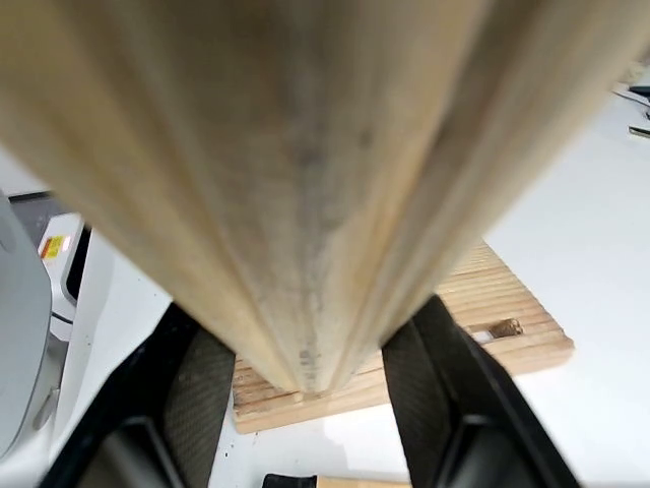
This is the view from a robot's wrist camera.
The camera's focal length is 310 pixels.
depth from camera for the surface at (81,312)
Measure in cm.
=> 25.4 cm
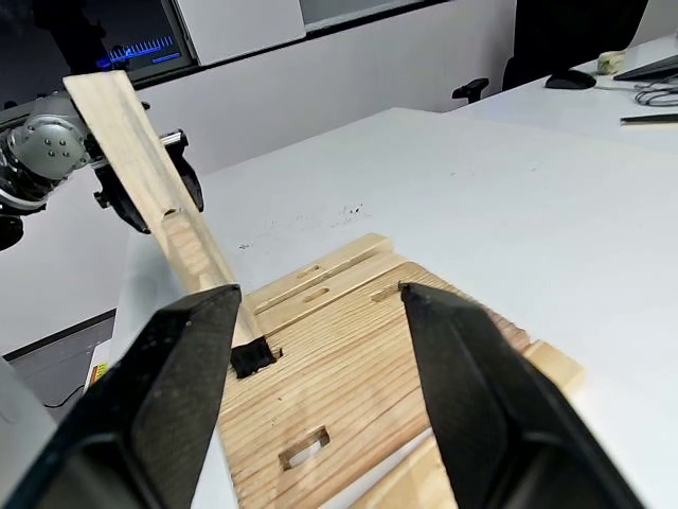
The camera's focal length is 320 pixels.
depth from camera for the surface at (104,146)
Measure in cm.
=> 21.0 cm
